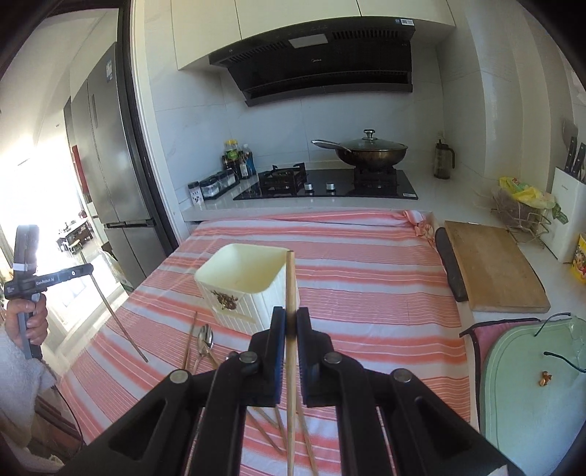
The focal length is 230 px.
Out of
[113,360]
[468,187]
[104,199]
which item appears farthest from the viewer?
[104,199]

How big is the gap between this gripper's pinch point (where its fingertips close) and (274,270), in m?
0.32

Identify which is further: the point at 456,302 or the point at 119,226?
the point at 119,226

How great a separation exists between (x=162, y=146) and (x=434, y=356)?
3.812ft

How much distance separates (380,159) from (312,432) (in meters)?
0.86

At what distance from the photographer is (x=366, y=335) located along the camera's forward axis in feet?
1.22

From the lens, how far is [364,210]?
2.245ft

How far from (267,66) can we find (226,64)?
0.21 m

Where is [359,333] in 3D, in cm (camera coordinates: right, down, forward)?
(12.8, 14.7, 37.9)

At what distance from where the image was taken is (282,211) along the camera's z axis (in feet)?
2.60

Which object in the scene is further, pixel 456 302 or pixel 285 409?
pixel 456 302

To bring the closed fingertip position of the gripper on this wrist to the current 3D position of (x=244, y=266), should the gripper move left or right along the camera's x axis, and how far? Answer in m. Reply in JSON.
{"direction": "left", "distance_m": 0.096}

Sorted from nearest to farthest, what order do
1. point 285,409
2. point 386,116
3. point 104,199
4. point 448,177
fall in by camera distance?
point 285,409
point 448,177
point 386,116
point 104,199

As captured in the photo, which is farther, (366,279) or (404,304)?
(366,279)

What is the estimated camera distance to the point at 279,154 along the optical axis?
1.27 metres

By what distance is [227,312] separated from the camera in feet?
1.30

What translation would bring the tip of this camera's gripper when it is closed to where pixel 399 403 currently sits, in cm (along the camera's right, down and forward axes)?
(3.1, 0.7, -8.1)

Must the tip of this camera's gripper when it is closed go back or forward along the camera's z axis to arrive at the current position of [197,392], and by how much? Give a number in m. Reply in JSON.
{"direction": "back", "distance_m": 0.070}

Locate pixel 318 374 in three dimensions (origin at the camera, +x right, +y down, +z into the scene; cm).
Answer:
(1.0, 4.2, 6.9)

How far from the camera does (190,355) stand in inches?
15.16

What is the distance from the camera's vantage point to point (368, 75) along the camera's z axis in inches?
30.24

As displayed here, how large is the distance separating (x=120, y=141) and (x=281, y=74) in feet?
2.87

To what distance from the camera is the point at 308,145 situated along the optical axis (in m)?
1.19

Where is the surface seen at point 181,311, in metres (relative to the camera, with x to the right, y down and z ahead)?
(-0.266, 0.144, 0.498)

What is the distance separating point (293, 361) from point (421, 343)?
0.32m

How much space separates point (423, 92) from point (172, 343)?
1454mm

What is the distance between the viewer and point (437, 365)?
272 mm
